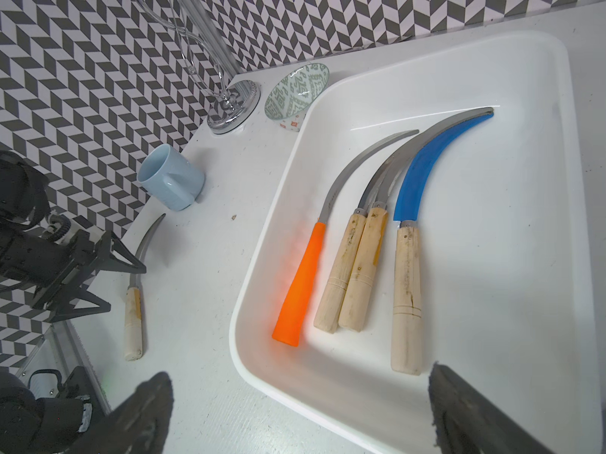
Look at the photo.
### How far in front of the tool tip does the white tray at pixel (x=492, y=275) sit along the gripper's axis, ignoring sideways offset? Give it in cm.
12.1 cm

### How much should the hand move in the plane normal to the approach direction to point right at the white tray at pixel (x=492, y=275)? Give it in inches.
right 7.1 in, down 1.5 in

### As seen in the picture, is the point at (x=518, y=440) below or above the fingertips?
below

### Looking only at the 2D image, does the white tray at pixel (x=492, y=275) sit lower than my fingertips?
no

